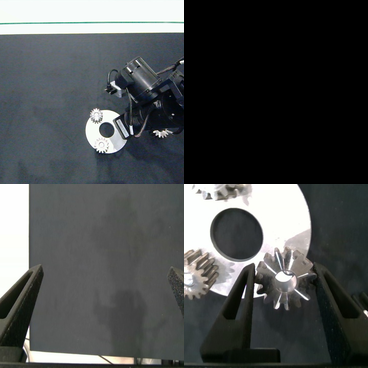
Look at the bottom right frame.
At what distance from the camera does the larger gear at column 283, row 281 appear? (Unit: centimeters) -> 10.7 centimetres.
Which is more close to camera, point column 239, row 276 or point column 208, row 338? -> Point column 208, row 338.
Which one is farther, camera-wise: point column 287, row 232 or point column 211, row 357? -> Point column 287, row 232.
Determine the additional camera distance of point column 338, row 211 over point column 337, row 299. (Unit: centimeters) -> 5.2 centimetres.
